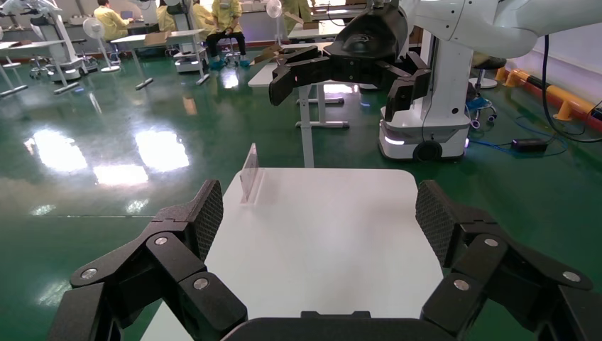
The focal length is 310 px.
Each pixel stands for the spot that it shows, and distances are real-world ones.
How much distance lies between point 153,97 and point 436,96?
2.749 m

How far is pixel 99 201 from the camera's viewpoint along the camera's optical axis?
1761 mm

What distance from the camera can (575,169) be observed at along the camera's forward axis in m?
1.675

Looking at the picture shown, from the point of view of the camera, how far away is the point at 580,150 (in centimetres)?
184.9

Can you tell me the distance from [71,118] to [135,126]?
679 mm

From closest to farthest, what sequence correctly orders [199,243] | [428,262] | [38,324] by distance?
[199,243]
[428,262]
[38,324]

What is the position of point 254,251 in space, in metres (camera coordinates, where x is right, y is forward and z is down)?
(-0.088, 0.577, 0.144)

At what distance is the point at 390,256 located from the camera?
1.827ft

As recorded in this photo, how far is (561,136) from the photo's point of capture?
77.15 inches

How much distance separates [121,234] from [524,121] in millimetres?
2637

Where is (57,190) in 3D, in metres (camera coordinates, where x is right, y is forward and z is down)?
(-1.473, 1.848, 0.100)

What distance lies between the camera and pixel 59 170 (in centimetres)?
203.4

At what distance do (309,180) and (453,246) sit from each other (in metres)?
0.631

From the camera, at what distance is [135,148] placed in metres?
2.283

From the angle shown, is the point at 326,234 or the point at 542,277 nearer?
the point at 542,277

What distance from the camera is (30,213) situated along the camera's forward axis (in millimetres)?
1679

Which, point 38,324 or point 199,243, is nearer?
point 199,243

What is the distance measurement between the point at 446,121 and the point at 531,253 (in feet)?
5.443

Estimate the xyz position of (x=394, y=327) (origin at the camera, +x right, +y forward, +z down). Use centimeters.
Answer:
(2.1, 7.0, 3.5)

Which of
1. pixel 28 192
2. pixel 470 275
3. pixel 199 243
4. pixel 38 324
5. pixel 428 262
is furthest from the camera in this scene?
pixel 28 192

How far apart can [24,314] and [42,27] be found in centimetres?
362.4

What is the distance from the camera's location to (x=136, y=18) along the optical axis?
367.0cm

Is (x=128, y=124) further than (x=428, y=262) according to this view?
Yes
